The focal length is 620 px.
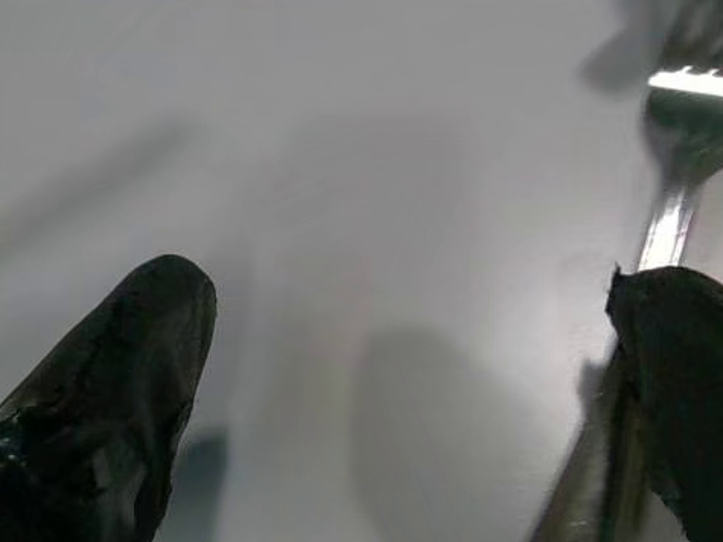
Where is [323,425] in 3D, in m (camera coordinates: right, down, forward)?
(-0.007, 0.029, 0.119)

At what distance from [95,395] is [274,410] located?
0.058 m

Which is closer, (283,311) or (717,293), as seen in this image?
(717,293)

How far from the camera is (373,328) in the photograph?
0.416 ft

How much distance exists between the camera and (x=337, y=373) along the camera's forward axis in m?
0.124

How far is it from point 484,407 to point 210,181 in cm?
9.0

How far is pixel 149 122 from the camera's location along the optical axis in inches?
6.97

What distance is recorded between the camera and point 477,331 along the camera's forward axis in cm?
12.1

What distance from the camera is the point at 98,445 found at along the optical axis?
0.065 m

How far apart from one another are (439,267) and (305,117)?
0.061m

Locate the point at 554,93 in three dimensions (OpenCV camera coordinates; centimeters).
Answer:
(4.7, -4.3, 14.9)

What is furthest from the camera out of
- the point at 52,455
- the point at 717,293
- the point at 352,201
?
the point at 352,201

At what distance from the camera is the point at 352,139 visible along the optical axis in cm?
15.7

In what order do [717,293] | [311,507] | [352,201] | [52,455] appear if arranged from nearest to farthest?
[52,455] < [717,293] < [311,507] < [352,201]

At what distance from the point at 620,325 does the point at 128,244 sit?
0.380 feet

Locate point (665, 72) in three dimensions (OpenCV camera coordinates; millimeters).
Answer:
(70, -46, 138)

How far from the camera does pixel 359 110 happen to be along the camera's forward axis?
0.531 feet

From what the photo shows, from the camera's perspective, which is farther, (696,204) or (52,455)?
(696,204)

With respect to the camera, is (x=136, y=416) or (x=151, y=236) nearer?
(x=136, y=416)

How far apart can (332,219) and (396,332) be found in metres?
0.034

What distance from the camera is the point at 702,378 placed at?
75 millimetres

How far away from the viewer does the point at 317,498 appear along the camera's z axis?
0.111 m

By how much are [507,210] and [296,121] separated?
0.064m
